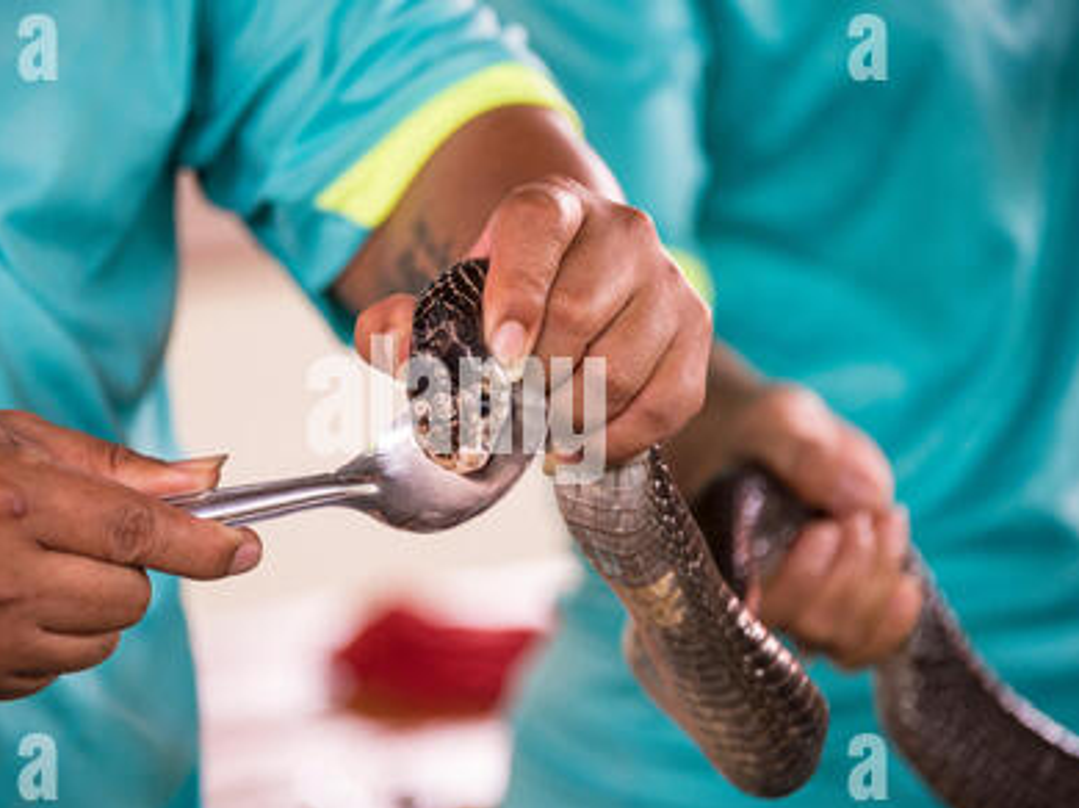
- What distance is the stainless steel tool from the camera at? Round it.
- 94 cm
- What distance is the spot at (x=59, y=278) from the camera at? Round it.
- 115 cm
- What distance is the spot at (x=493, y=421) from the camera at? Round it.
- 89 cm
- What distance is the spot at (x=327, y=31) from the camera at? Round it.
- 114 cm
- What distance is the spot at (x=95, y=684) from the camera at? Round it.
- 115 cm
